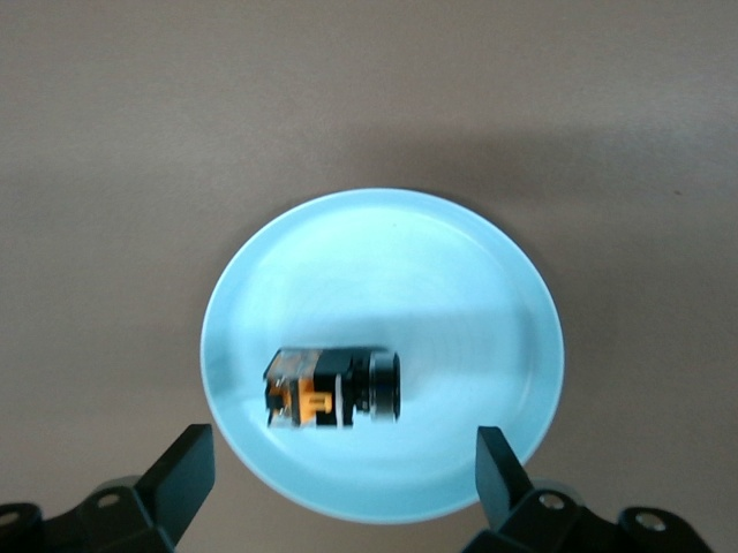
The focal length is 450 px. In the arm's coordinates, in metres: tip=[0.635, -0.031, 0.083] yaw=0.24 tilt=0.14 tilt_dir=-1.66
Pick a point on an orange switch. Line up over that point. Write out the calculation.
Orange switch: at (332, 391)
Going straight down, the gripper lands at: (355, 389)
Error right in the picture ≈ -0.012 m
Error up in the picture ≈ -0.001 m
Picture right, in the arm's axes = (cos(yaw), sin(yaw)) = (cos(0.24), sin(0.24)) = (0.971, 0.238)
Picture up, in the arm's axes = (-sin(yaw), cos(yaw)) = (-0.238, 0.971)
Move = error right · picture right + error up · picture up = -0.012 · (0.971, 0.238) + (-0.001) · (-0.238, 0.971) = (-0.011, -0.004) m
New position = tip + move = (0.635, -0.031) + (-0.011, -0.004) = (0.624, -0.035) m
Length of the move = √((-0.011)² + (-0.004)²) = 0.012 m
Already lined up (within 0.02 m)? 0.012 < 0.02, so yes
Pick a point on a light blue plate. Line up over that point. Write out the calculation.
Light blue plate: at (381, 225)
Going straight down, the gripper lands at: (355, 389)
Error right in the picture ≈ 0.012 m
Error up in the picture ≈ 0.075 m
Picture right, in the arm's axes = (cos(yaw), sin(yaw)) = (cos(0.24), sin(0.24)) = (0.971, 0.238)
Picture up, in the arm's axes = (-sin(yaw), cos(yaw)) = (-0.238, 0.971)
Move = error right · picture right + error up · picture up = 0.012 · (0.971, 0.238) + 0.075 · (-0.238, 0.971) = (-0.006, 0.076) m
New position = tip + move = (0.635, -0.031) + (-0.006, 0.076) = (0.629, 0.045) m
Length of the move = √((-0.006)² + 0.076²) = 0.076 m
Already lined up (within 0.02 m)? 0.076 ≥ 0.02, so no
